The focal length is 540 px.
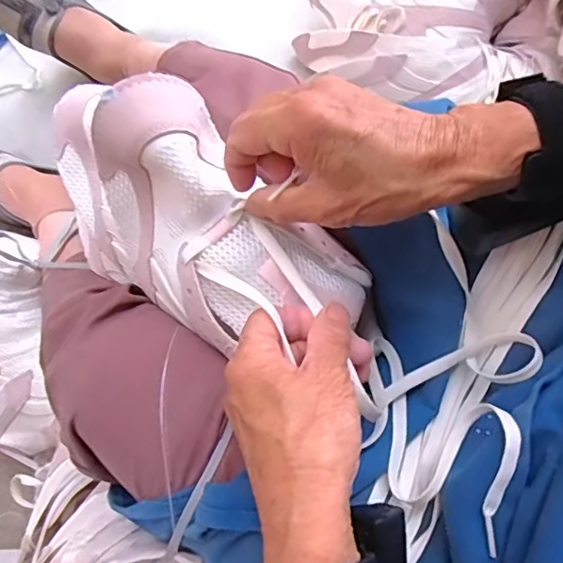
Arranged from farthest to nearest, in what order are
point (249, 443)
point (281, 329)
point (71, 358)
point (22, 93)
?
1. point (22, 93)
2. point (71, 358)
3. point (281, 329)
4. point (249, 443)

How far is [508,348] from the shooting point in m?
0.33

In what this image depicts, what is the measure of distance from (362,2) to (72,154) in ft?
1.49

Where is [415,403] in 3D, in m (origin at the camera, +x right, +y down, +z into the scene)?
(0.084, 0.076, 0.340)

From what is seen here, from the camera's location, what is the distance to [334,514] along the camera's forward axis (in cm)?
21.9

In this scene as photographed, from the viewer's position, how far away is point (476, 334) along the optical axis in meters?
0.34

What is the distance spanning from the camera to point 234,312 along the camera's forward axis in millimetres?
325

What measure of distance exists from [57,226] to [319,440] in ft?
1.42

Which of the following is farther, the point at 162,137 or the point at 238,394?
the point at 162,137

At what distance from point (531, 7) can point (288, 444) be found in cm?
68.8

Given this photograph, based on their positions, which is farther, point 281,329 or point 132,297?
point 132,297

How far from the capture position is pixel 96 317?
1.145 ft

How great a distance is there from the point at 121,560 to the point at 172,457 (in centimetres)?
7.8

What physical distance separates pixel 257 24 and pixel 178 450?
26.87 inches

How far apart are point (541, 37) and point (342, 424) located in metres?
0.62

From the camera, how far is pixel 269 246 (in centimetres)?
31.9

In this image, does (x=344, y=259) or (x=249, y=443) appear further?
(x=344, y=259)

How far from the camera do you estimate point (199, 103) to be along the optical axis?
1.044ft

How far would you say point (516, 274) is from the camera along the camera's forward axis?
0.34m

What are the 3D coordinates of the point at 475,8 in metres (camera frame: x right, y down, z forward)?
(0.226, -0.316, 0.633)

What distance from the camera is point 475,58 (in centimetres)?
62.1

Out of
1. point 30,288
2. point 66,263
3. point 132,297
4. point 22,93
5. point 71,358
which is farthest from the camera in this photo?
point 22,93

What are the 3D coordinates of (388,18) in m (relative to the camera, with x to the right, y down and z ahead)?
(0.128, -0.314, 0.651)
